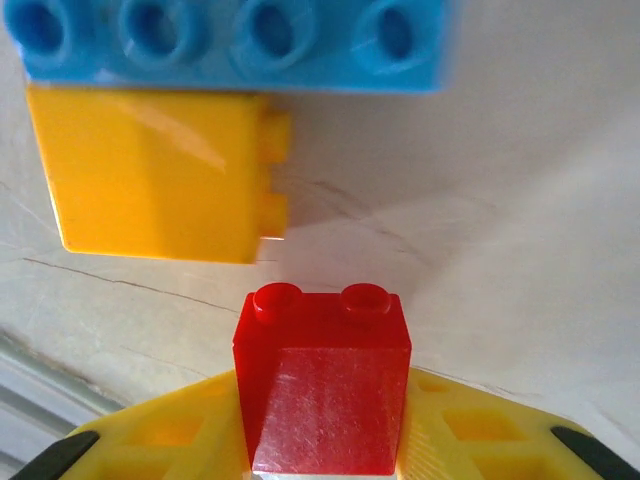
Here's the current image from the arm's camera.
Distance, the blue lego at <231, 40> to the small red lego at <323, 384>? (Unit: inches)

2.3 inches

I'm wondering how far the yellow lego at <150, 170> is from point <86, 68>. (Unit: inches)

0.7 inches

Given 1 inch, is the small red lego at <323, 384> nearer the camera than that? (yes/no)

no

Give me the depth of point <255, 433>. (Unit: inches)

3.1 inches

